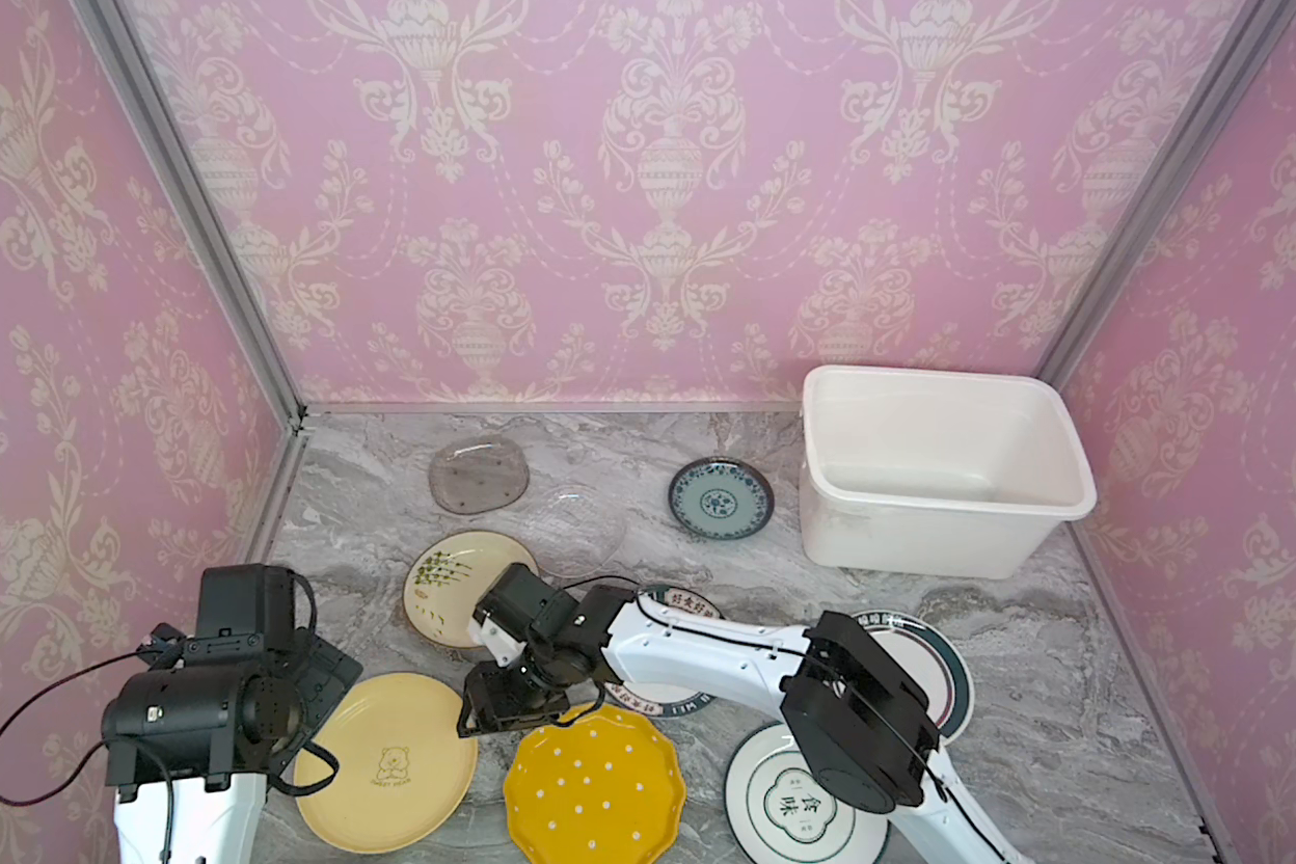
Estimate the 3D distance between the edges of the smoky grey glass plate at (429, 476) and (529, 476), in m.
0.146
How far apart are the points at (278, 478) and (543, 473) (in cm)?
42.5
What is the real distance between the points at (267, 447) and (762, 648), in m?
0.943
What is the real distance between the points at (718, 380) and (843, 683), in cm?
70.6
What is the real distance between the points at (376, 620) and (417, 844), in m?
0.297
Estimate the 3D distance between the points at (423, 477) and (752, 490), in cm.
48.5
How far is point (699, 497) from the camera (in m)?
1.123
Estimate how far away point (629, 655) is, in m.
0.652
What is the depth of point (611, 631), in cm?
66.6
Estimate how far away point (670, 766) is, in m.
0.860
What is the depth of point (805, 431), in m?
0.966
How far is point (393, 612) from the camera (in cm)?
100.4
